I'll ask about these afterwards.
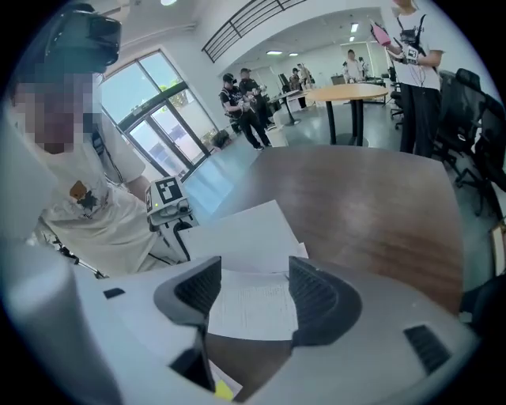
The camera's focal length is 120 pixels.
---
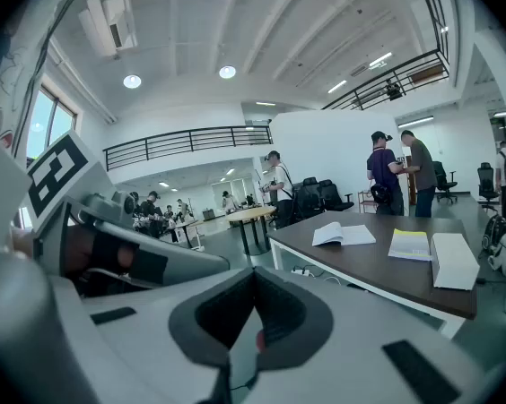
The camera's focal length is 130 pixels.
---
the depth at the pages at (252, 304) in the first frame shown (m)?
0.21 metres
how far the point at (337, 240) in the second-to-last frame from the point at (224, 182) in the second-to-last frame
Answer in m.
2.42 metres
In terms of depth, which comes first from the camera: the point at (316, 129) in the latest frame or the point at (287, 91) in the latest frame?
The point at (316, 129) in the latest frame
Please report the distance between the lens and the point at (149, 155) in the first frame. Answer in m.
2.90 metres
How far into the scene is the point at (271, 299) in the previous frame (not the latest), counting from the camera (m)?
0.21 metres
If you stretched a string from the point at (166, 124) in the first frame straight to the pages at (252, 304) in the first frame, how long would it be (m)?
4.74 metres
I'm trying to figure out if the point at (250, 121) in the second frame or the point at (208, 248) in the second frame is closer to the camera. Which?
The point at (208, 248) in the second frame
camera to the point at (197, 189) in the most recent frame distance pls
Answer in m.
5.87 metres
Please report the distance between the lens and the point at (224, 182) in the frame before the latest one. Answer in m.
2.46 metres
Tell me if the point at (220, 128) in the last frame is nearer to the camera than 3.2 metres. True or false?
False
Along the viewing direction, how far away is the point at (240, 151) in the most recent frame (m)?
4.69 metres
